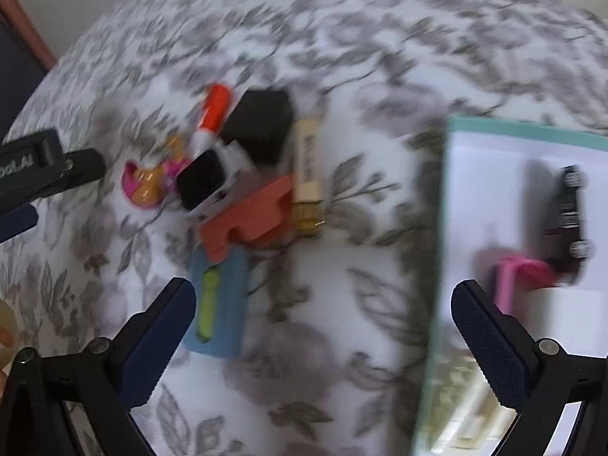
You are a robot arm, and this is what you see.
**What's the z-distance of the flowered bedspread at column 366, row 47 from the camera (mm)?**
261

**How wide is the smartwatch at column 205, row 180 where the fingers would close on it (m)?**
0.049

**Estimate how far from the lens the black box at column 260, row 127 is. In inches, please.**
8.0

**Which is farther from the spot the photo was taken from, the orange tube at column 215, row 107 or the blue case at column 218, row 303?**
orange tube

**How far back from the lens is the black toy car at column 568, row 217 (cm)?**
13.1

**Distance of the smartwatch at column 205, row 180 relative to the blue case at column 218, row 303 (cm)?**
7.2

